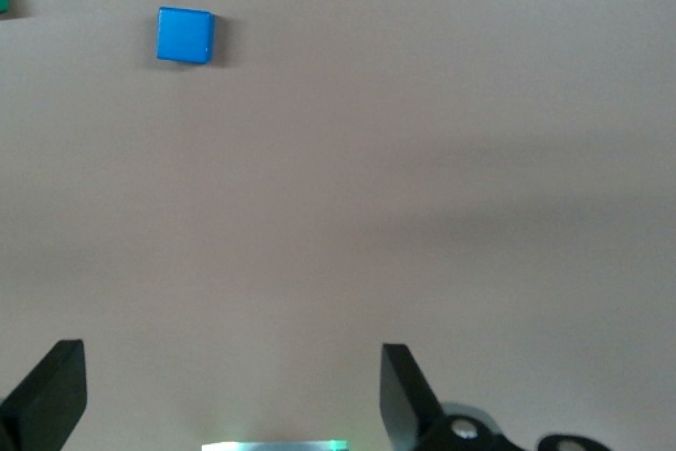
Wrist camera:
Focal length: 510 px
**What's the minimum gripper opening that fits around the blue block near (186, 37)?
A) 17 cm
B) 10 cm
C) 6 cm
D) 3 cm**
C)

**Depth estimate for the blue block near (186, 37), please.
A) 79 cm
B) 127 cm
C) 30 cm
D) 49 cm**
D)

